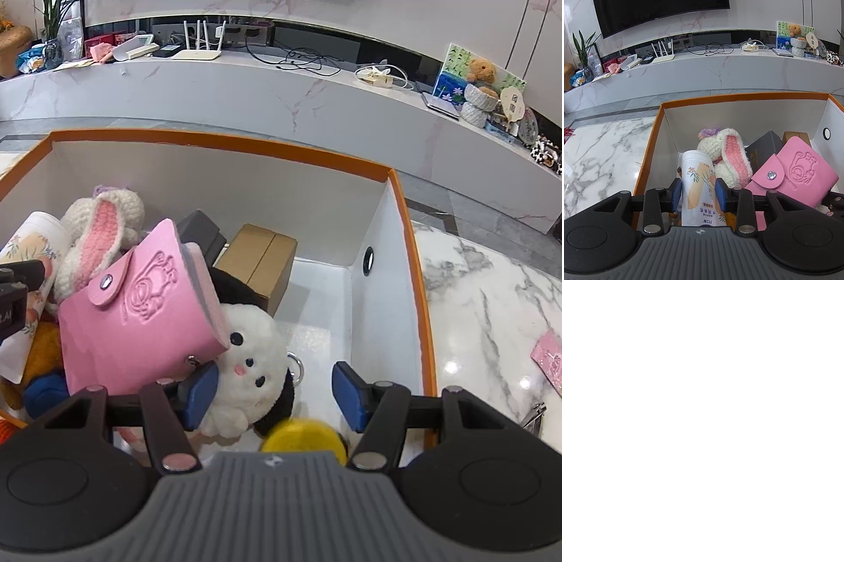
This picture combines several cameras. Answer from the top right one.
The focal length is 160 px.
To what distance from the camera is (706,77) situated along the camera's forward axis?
123.3 centimetres

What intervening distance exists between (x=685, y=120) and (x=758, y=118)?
0.115 metres

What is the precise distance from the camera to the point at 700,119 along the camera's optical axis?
0.247 m

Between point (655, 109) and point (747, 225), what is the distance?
1.246m

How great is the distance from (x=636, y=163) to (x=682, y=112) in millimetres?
150

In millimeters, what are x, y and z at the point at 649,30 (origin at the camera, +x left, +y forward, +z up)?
(486, 1144, 1001)

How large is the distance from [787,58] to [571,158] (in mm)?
1421

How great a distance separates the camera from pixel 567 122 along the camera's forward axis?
141.0 cm

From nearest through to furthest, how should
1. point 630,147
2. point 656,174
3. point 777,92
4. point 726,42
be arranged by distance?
1. point 656,174
2. point 777,92
3. point 630,147
4. point 726,42

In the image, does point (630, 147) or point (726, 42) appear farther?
point (726, 42)

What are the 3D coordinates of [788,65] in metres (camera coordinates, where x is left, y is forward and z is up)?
(-0.679, 1.071, 0.600)

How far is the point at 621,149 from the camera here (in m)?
0.338

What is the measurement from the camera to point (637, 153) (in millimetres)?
322

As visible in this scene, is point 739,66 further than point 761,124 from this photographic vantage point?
Yes

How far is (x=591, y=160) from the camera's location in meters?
0.326

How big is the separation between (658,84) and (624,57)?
53.8 cm

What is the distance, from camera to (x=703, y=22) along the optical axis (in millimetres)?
1105

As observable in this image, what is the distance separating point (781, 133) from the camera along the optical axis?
27.0cm

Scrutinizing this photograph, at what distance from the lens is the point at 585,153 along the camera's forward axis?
0.347 m

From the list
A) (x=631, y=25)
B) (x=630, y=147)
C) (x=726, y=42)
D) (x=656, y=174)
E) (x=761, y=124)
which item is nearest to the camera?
(x=656, y=174)

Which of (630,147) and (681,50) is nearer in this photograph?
(630,147)

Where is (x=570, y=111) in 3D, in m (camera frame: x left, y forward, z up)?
(1.750, 1.550, 0.392)

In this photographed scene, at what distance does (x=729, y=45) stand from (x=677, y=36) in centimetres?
46.9
